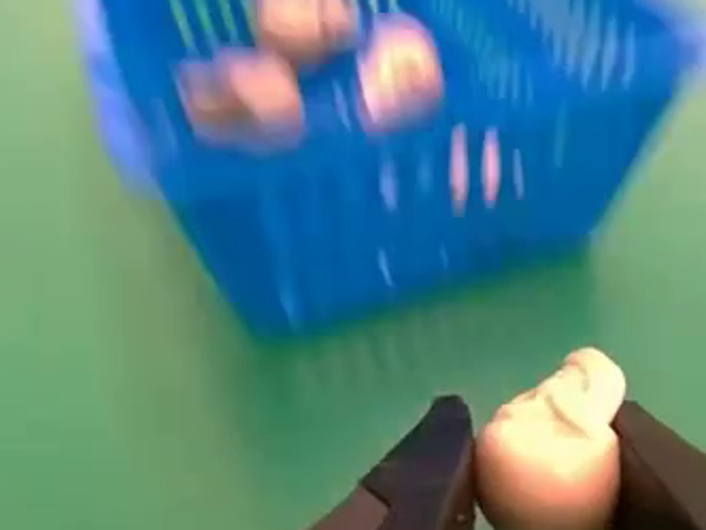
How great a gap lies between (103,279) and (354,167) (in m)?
0.09

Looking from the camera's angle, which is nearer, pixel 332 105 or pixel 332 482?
pixel 332 482

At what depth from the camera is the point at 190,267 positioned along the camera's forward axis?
0.582 feet

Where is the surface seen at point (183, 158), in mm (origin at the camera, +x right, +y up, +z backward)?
(-24, 15, -109)

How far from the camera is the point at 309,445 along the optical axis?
0.453ft

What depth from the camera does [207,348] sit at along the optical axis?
0.16 metres

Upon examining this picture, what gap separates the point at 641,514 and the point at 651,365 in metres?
0.07

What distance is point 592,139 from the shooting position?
13.4 cm

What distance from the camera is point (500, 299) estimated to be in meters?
0.16

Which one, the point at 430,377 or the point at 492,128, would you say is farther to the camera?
the point at 430,377

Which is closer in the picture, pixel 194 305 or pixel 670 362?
pixel 670 362

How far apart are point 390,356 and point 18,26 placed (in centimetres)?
19.9

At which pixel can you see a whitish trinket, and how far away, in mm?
(556, 458), 84 mm

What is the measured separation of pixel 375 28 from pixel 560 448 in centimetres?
18.9

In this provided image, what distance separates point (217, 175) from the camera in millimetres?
110

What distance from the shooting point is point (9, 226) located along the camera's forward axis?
7.59 inches

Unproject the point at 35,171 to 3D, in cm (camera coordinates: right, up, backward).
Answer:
(-8.6, 2.5, -20.9)

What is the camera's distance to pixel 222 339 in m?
0.16
